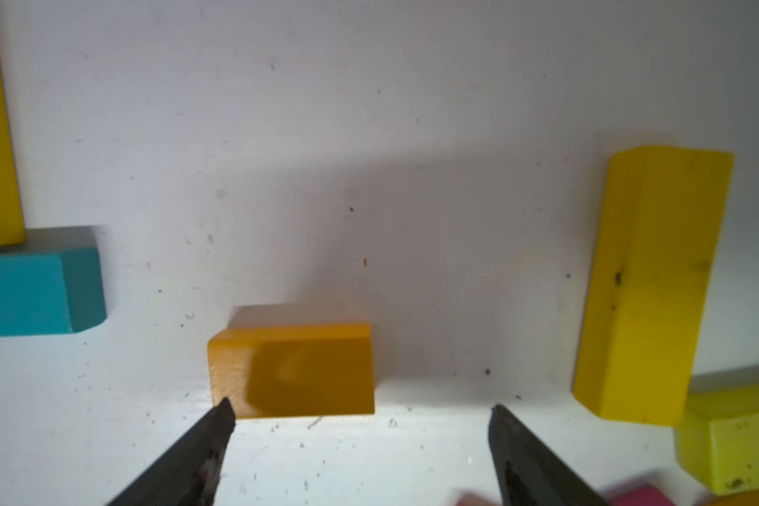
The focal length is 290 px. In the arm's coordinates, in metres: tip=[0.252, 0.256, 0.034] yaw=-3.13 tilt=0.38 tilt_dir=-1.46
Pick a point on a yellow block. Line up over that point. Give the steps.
Yellow block: pixel (661, 214)
Spot straight below the gripper: (353, 407)
Error right in the picture ≈ 0.105 m
Error up in the picture ≈ 0.064 m
Picture right, in the arm's axes = (cos(yaw), sin(yaw)) = (cos(-3.13), sin(-3.13)) = (-1.000, -0.012)
Picture up, in the arm's axes = (-sin(yaw), cos(yaw)) = (0.012, -1.000)
Move = error right × picture right + error up × picture up = 0.105 × (-1.000, -0.012) + 0.064 × (0.012, -1.000) = (-0.104, -0.065) m
New position = tip + move = (0.252, 0.256) + (-0.104, -0.065) = (0.148, 0.191) m
Length of the move = √((-0.104)² + (-0.065)²) = 0.123 m
Lined up before moving (within 0.02 m)? 0.123 ≥ 0.02, so no
